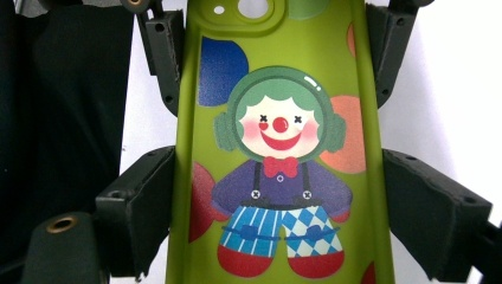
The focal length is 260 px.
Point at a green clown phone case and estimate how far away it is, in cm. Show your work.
Pixel: (280, 206)
Opposite edges: (177, 142), (379, 142)
Span in the image = 379 - 177 = 202 px
Physical span ~ 6.6 cm
Depth = focal length * physical span / span in the image = 260 * 6.6 / 202 = 8.5 cm
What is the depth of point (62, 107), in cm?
25.7
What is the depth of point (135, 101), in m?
0.181
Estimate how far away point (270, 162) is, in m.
0.084
